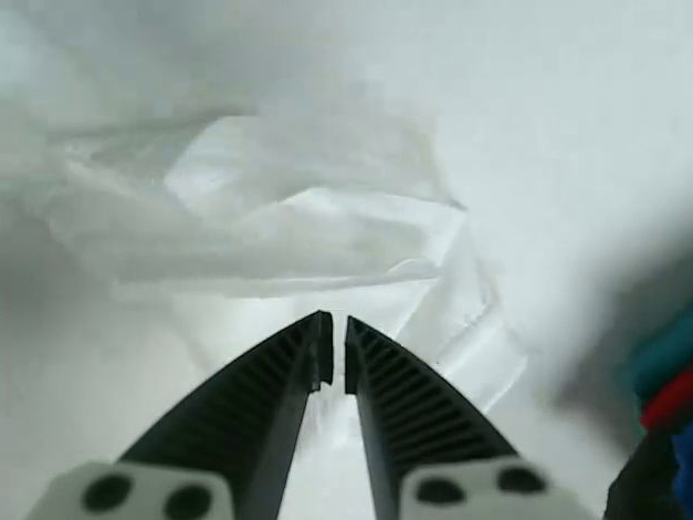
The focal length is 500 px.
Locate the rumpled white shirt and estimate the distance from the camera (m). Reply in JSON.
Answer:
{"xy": [283, 214], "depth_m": 0.187}

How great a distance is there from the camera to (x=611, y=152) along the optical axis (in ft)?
0.595

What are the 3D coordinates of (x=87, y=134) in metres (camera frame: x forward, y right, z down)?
(0.178, -0.091, -0.044)

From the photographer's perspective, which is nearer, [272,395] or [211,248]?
[272,395]

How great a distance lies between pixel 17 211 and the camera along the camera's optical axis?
186 mm

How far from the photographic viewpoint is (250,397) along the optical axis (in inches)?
3.95

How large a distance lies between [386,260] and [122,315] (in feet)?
0.345

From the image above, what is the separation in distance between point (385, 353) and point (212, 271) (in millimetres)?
99

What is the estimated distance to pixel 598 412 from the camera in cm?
21.2

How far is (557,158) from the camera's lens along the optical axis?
0.182 metres

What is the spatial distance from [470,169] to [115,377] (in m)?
0.163

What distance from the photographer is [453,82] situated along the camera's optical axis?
0.573 ft

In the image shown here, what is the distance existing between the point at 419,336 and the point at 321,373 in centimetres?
8.2

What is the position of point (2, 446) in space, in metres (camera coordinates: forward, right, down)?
(0.215, -0.146, 0.079)

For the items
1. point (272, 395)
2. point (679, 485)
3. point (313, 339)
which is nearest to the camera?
point (272, 395)

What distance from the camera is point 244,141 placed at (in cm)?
18.0

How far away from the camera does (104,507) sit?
0.071m

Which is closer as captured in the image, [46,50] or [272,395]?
[272,395]
